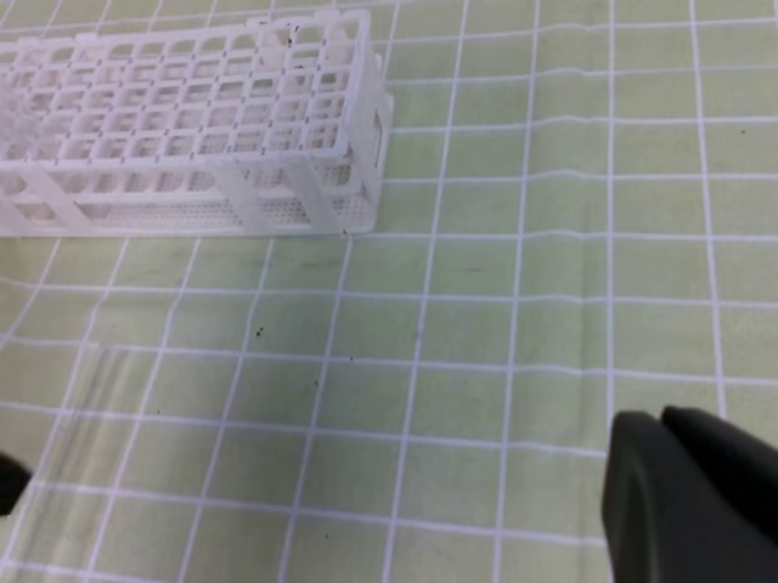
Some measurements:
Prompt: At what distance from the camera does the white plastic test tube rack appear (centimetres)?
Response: 38.3

